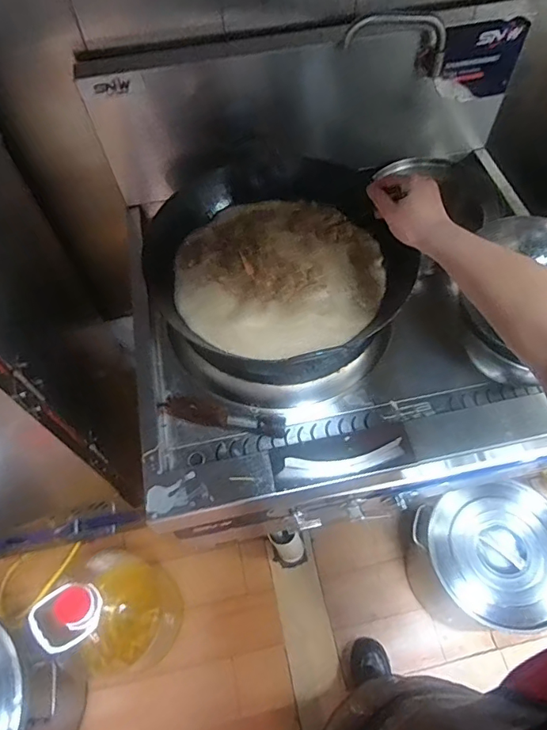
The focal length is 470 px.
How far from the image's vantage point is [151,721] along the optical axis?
1.271 metres

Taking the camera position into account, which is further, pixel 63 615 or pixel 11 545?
pixel 11 545

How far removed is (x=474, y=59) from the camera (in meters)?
1.010

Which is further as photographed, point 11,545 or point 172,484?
point 11,545

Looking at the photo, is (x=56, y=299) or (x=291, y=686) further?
(x=291, y=686)

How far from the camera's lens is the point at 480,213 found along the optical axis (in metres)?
1.124

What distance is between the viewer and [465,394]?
3.021 ft

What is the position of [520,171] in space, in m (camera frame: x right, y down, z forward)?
(0.918, -0.718, 1.735)

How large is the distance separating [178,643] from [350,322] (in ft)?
3.706

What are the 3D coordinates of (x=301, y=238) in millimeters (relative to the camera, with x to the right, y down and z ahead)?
(56, -247, 922)

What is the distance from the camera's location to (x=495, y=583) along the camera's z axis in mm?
1143

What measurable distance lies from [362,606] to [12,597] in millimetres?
1104

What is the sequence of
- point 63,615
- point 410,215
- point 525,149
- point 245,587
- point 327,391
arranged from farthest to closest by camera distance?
point 525,149, point 245,587, point 63,615, point 327,391, point 410,215

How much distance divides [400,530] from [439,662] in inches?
14.80

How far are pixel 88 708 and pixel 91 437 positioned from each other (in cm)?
85.9

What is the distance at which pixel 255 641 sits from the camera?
1394 millimetres

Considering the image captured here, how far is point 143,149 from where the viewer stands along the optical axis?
51.55 inches

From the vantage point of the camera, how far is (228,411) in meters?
0.879

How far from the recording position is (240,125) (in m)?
1.394

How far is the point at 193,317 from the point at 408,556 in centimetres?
113.1

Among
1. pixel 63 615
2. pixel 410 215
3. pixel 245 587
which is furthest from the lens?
pixel 245 587

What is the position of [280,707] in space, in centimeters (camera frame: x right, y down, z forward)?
(2.0, 96.7, 130.3)

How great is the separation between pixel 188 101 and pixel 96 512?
46.14 inches
